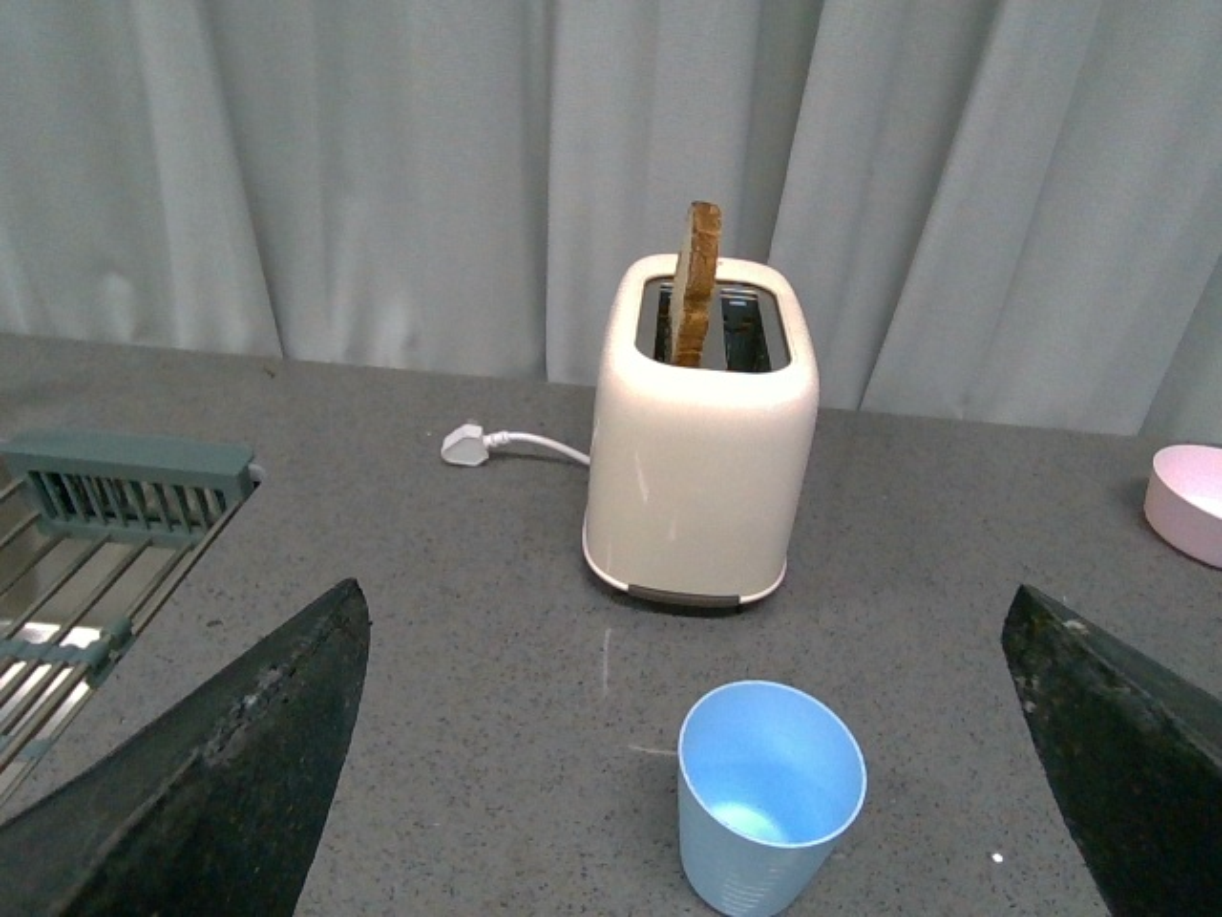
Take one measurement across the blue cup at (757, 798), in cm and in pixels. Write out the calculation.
Real size ≈ 7.4 cm
Edge pixels: (680, 798), (863, 798)
Size in pixels = 863 - 680 = 183 px
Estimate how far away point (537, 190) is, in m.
0.673
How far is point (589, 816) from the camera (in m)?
0.378
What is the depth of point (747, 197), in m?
0.654
